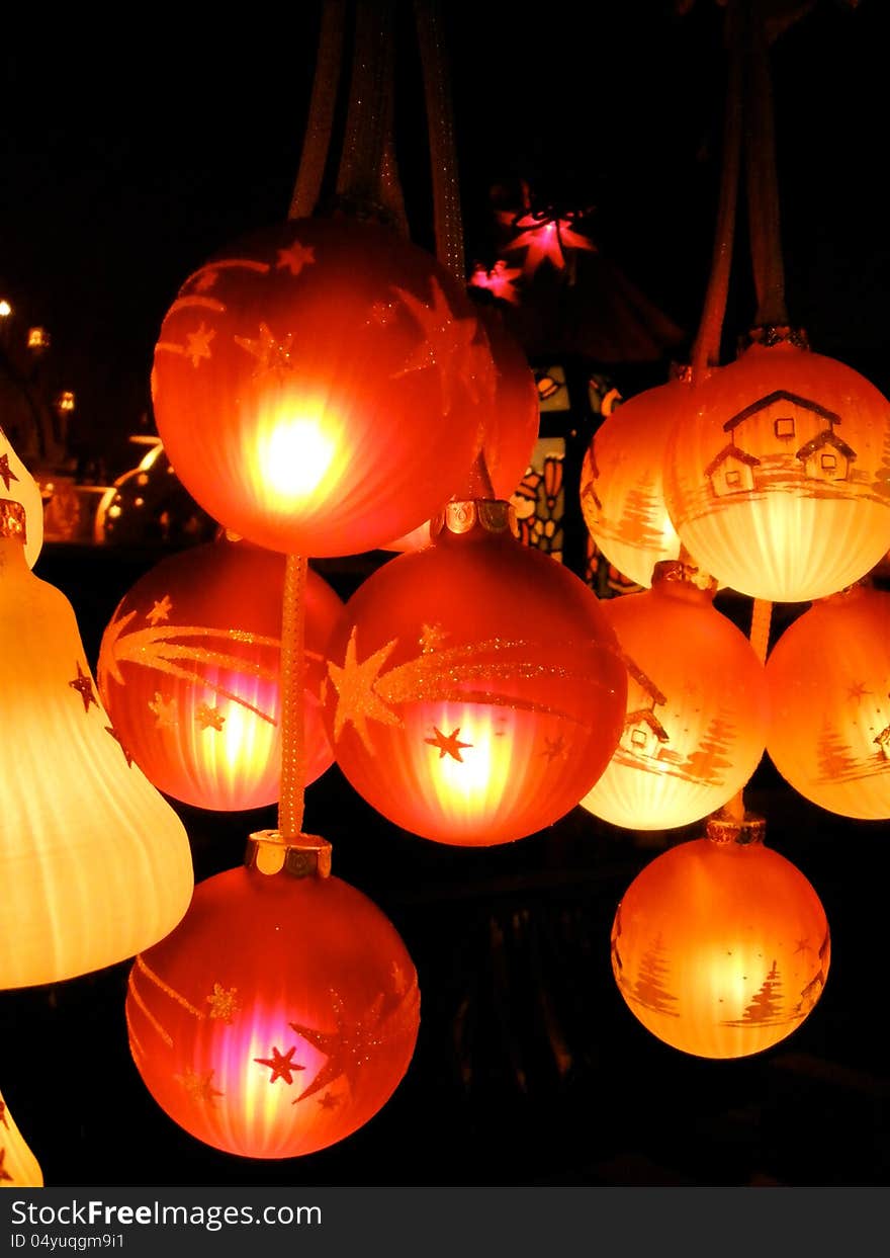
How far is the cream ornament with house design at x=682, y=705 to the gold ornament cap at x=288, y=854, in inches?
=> 5.6 in
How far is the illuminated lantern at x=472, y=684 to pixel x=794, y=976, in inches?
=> 8.3 in
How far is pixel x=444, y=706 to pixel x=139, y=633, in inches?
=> 4.3 in
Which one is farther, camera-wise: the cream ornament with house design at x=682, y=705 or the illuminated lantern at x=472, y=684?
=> the cream ornament with house design
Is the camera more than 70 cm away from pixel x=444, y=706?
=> no
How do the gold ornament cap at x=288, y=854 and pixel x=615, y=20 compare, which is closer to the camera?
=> the gold ornament cap at x=288, y=854
